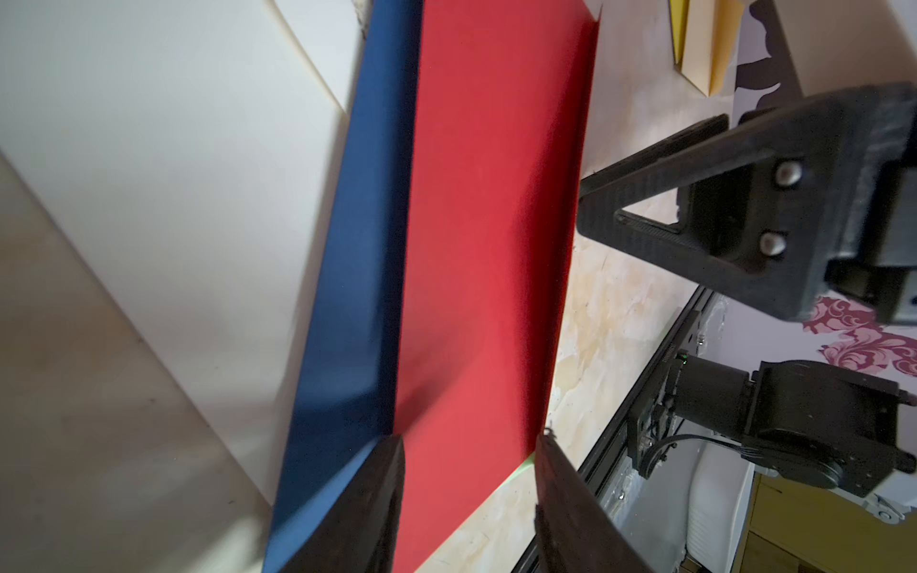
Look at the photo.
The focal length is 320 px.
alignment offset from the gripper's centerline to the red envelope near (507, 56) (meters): right 0.017 / up 0.102
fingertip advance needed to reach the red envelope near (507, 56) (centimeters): 8.0
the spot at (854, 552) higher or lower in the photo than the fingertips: lower
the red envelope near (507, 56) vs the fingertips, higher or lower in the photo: higher
